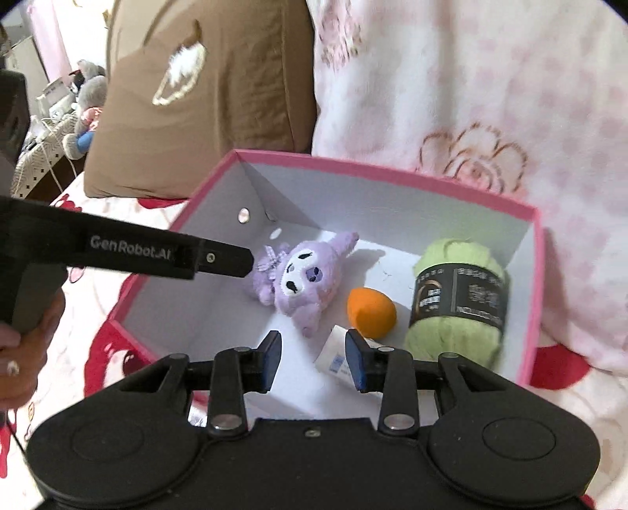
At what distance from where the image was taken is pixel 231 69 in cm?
26.7

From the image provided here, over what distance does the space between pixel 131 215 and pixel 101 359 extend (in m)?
0.268

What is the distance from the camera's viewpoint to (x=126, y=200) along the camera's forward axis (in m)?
0.484

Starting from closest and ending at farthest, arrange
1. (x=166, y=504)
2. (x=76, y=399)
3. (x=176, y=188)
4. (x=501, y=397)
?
(x=166, y=504) → (x=501, y=397) → (x=76, y=399) → (x=176, y=188)

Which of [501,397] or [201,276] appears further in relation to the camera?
[201,276]

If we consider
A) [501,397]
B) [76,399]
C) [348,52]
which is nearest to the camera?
[501,397]

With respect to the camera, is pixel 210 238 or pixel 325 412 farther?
pixel 210 238

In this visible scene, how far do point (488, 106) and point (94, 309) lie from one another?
540mm

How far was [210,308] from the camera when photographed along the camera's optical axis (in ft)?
1.004

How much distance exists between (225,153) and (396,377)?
32.5cm

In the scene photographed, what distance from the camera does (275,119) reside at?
0.297m

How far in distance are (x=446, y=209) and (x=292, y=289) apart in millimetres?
146

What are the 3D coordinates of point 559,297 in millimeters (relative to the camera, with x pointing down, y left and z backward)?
(22, -212, -183)

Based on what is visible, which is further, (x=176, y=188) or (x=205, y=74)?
(x=176, y=188)

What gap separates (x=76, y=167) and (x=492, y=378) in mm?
1446

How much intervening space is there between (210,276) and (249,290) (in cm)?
4.4

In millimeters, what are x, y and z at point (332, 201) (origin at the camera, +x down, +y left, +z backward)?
(-67, -19, -271)

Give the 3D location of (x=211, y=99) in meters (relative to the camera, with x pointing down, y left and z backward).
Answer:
(-0.210, 0.122, -0.295)

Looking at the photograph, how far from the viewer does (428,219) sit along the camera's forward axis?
226 millimetres

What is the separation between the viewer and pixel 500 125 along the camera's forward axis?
0.546 feet

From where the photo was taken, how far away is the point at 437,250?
0.208 meters

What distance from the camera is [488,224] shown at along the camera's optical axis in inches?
7.67

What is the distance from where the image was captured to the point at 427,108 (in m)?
0.194
